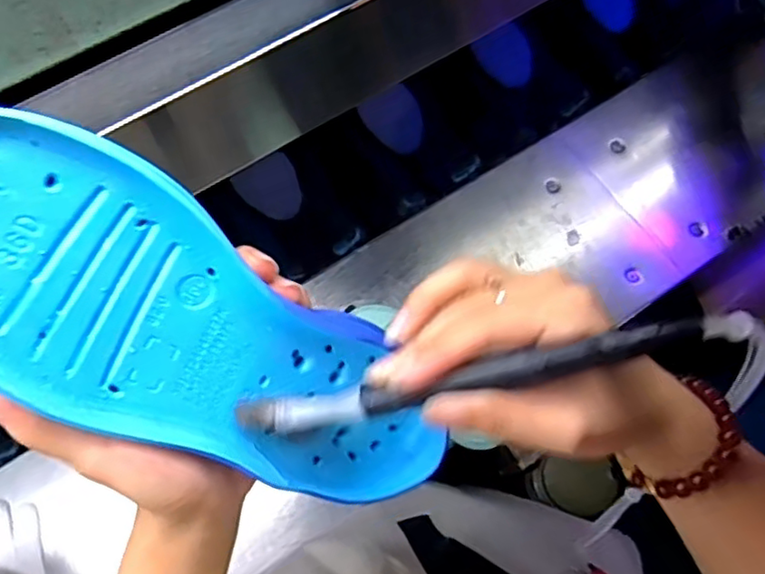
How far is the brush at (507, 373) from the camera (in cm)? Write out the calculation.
Edges: (237, 406), (763, 376)
Physical size across the view ≈ 20.6 cm
Apparent size = √((763 - 237)² + (406 - 376)²) = 527 px
Focal length ≈ 620 px
Depth = focal length × physical size / apparent size = 620 × 20.6 / 527 = 24.2 cm
